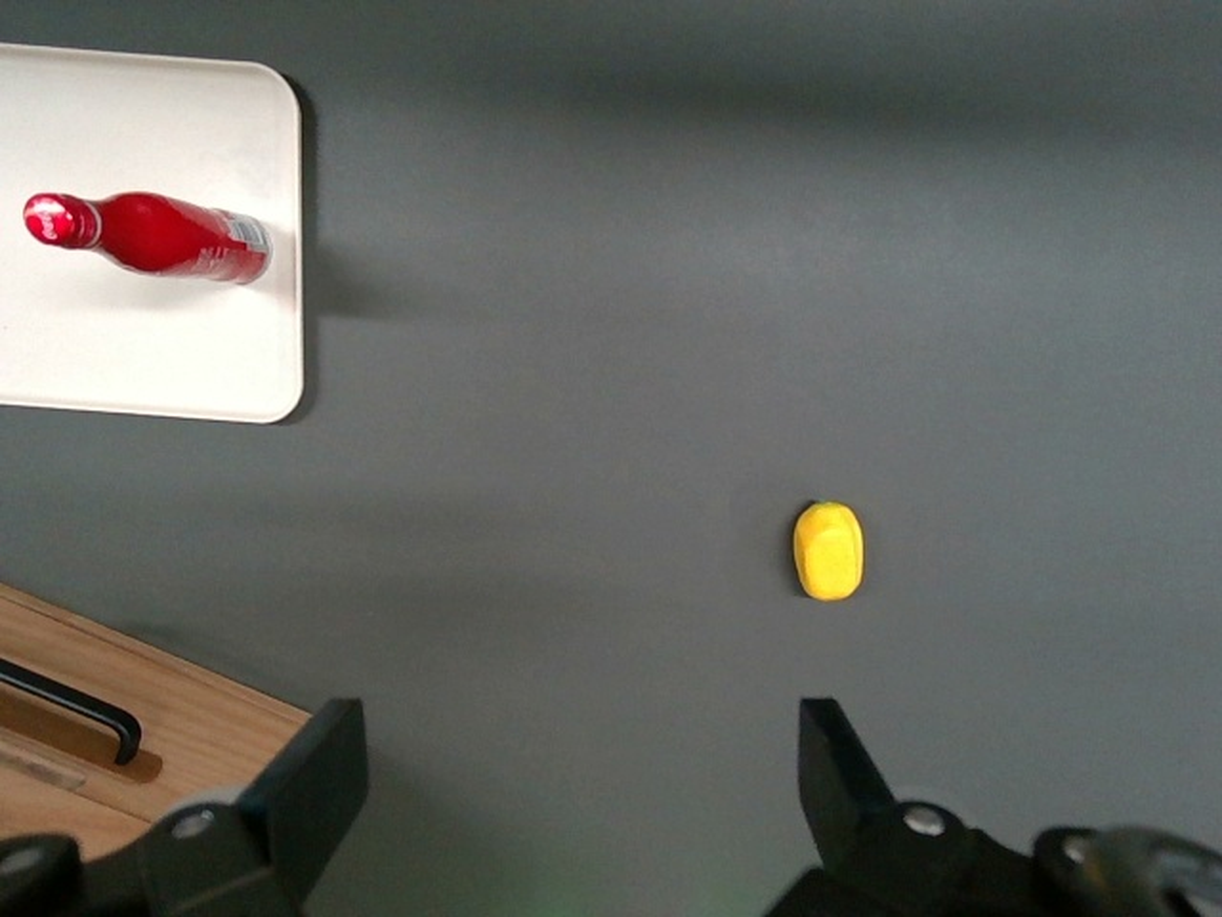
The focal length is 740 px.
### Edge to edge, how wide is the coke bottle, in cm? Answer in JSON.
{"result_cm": 4.9}

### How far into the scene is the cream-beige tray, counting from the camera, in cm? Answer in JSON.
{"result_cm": 58.0}

